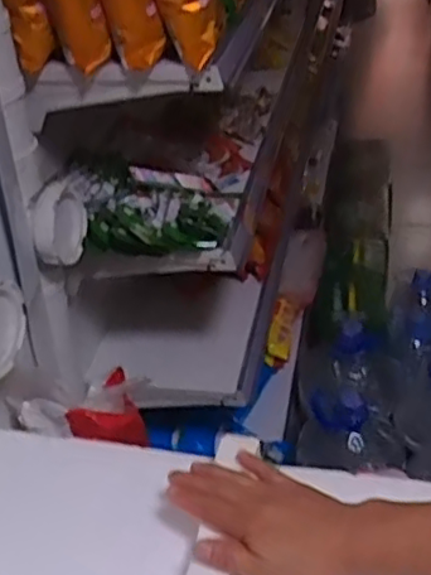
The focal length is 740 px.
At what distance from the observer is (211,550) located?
1.914 feet

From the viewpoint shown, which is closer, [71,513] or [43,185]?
[71,513]

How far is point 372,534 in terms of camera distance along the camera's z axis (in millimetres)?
538

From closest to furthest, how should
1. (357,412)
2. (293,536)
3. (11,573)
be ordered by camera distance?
(293,536)
(11,573)
(357,412)

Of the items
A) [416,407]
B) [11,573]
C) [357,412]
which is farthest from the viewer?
[416,407]

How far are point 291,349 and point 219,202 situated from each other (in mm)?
771

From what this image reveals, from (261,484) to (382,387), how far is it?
1.31 metres

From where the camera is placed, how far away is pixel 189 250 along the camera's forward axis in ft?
3.97

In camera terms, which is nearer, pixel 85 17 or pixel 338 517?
pixel 338 517

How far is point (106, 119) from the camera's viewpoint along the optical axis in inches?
58.43

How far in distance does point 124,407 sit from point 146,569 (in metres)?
0.43

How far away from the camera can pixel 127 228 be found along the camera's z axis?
3.927ft

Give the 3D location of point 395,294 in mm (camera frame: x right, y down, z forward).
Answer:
(505, 19, 2056)

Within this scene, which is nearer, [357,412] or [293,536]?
[293,536]

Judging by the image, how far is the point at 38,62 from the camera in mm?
1064

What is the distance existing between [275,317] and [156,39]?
1.06m

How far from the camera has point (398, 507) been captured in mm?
550

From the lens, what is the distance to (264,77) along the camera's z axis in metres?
1.75

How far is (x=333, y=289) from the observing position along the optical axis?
7.381ft

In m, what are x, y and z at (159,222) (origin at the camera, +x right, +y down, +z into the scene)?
(-0.093, -0.108, 1.228)

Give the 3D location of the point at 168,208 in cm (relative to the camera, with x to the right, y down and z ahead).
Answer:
(-8.0, -13.4, 124.6)

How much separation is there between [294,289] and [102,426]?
1.20 metres

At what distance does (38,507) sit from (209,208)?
679 millimetres
